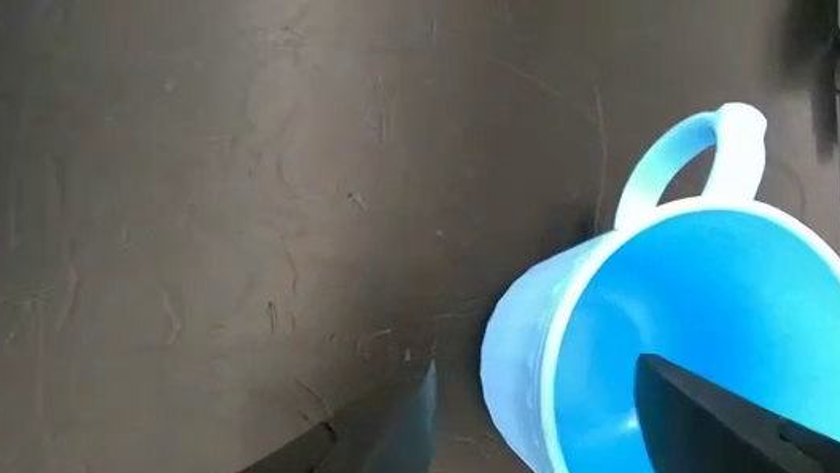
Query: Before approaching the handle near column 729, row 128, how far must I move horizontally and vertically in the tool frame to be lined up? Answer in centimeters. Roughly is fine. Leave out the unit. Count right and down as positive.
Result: (5, -5)
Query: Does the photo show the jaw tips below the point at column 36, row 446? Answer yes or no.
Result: No
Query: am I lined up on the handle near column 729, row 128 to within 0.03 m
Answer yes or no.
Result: No
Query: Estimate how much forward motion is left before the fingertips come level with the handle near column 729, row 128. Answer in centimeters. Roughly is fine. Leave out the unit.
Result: 4
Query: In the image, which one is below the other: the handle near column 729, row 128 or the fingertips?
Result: The fingertips
